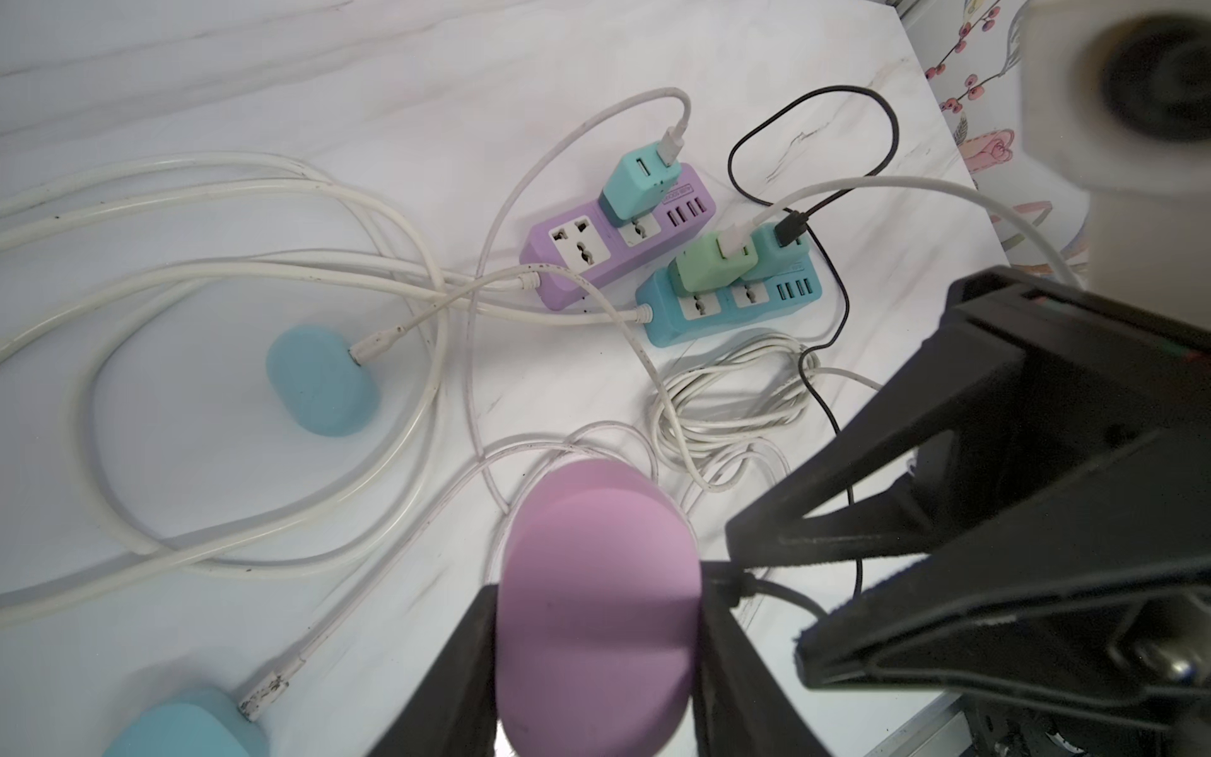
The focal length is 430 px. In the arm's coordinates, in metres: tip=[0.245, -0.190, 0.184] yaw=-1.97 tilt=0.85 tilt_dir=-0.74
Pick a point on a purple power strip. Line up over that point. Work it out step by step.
Purple power strip: at (616, 250)
Spot straight below the gripper: (600, 609)
Error right in the picture ≈ 0.066 m
Error up in the picture ≈ 0.184 m
Picture right, in the arm's axes = (cos(yaw), sin(yaw)) = (cos(-1.97), sin(-1.97)) = (-0.389, -0.921)
Picture up, in the arm's axes = (-sin(yaw), cos(yaw)) = (0.921, -0.389)
Move = error right × picture right + error up × picture up = 0.066 × (-0.389, -0.921) + 0.184 × (0.921, -0.389) = (0.144, -0.132) m
Goal = tip + move = (0.245, -0.190) + (0.144, -0.132) = (0.389, -0.322) m
Length of the move = √(0.144² + (-0.132)²) = 0.195 m
Lined up already (within 0.02 m)? 0.195 ≥ 0.02, so no
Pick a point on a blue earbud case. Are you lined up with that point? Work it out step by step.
Blue earbud case: at (320, 380)
Spot straight below the gripper: (600, 609)
Error right in the picture ≈ -0.098 m
Error up in the picture ≈ 0.080 m
Picture right, in the arm's axes = (cos(yaw), sin(yaw)) = (cos(-1.97), sin(-1.97)) = (-0.389, -0.921)
Picture up, in the arm's axes = (-sin(yaw), cos(yaw)) = (0.921, -0.389)
Move = error right × picture right + error up × picture up = -0.098 × (-0.389, -0.921) + 0.080 × (0.921, -0.389) = (0.112, 0.059) m
Goal = tip + move = (0.245, -0.190) + (0.112, 0.059) = (0.357, -0.131) m
Length of the move = √(0.112² + 0.059²) = 0.127 m
Lined up (within 0.02 m)? 0.127 ≥ 0.02, so no
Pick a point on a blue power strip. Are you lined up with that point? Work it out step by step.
Blue power strip: at (726, 313)
Spot straight below the gripper: (600, 609)
Error right in the picture ≈ 0.153 m
Error up in the picture ≈ 0.152 m
Picture right, in the arm's axes = (cos(yaw), sin(yaw)) = (cos(-1.97), sin(-1.97)) = (-0.389, -0.921)
Picture up, in the arm's axes = (-sin(yaw), cos(yaw)) = (0.921, -0.389)
Move = error right × picture right + error up × picture up = 0.153 × (-0.389, -0.921) + 0.152 × (0.921, -0.389) = (0.080, -0.200) m
Goal = tip + move = (0.245, -0.190) + (0.080, -0.200) = (0.325, -0.390) m
Length of the move = √(0.080² + (-0.200)²) = 0.215 m
Lined up (within 0.02 m)? 0.215 ≥ 0.02, so no
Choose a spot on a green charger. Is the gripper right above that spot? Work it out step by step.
Green charger: at (714, 263)
Spot straight below the gripper: (600, 609)
Error right in the picture ≈ 0.112 m
Error up in the picture ≈ 0.159 m
Picture right, in the arm's axes = (cos(yaw), sin(yaw)) = (cos(-1.97), sin(-1.97)) = (-0.389, -0.921)
Picture up, in the arm's axes = (-sin(yaw), cos(yaw)) = (0.921, -0.389)
Move = error right × picture right + error up × picture up = 0.112 × (-0.389, -0.921) + 0.159 × (0.921, -0.389) = (0.103, -0.165) m
Goal = tip + move = (0.245, -0.190) + (0.103, -0.165) = (0.348, -0.355) m
Length of the move = √(0.103² + (-0.165)²) = 0.195 m
Lined up (within 0.02 m)? 0.195 ≥ 0.02, so no
